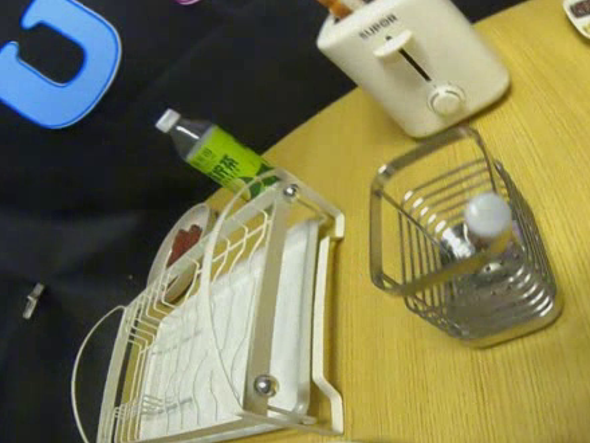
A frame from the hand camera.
Give me the range from the camera to the white toaster at <413, 48>. Answer in a sentence.
Answer: The white toaster at <413, 48> has a depth from the camera of 338mm.
Relative to the camera, is the white dish rack at <232, 332> nearer than the surface at <272, 93>?
Answer: yep
Which is farther out, the surface at <487, 137> or the bottle at <215, 151>? Answer in a sentence.
Answer: Comparing how far the surface at <487, 137> and the bottle at <215, 151> are from the camera, the farther is the bottle at <215, 151>.
How far is the surface at <483, 11> from where the picture was taken? Answer in a sentence.
Answer: From where the picture was taken, the surface at <483, 11> is about 598mm away.
I want to know how far the surface at <242, 345> is from the camera. Answer in a sentence.
Answer: Looking through the camera, the surface at <242, 345> is about 434mm away.
Say how far the surface at <483, 11> is from the white toaster at <413, 48>. Answer in a sentence.
Answer: Taking depth into account, the surface at <483, 11> and the white toaster at <413, 48> are 396mm apart.
